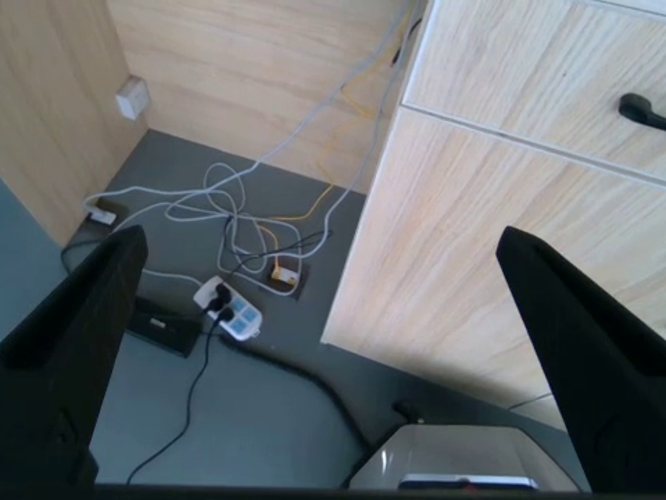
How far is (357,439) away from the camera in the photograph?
935 mm

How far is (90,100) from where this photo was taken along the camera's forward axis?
0.967 meters

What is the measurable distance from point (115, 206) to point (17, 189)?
25.3cm

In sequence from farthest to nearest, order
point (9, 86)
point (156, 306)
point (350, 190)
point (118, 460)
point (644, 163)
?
1. point (350, 190)
2. point (156, 306)
3. point (118, 460)
4. point (9, 86)
5. point (644, 163)

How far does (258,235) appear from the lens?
1100mm

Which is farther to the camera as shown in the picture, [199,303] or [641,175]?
[199,303]

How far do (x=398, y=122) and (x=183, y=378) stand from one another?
0.744 meters

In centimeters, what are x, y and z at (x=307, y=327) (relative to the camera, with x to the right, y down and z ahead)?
(-6.0, 17.1, 102.7)

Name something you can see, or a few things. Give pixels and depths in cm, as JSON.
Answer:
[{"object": "drawers", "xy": [570, 146], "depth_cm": 40.9}, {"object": "power strip", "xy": [235, 304], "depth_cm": 100.6}]

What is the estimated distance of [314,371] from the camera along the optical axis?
98.6 cm

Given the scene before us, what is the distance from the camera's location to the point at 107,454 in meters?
0.867

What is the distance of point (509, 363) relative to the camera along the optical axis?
0.800m

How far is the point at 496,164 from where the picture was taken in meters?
0.447

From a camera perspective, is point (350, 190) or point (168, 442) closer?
point (168, 442)

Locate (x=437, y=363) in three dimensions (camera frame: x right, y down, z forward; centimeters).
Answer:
(19.4, 21.3, 88.5)

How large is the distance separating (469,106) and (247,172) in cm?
85.1

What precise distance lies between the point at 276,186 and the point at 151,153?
343mm

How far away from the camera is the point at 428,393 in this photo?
99.8 cm
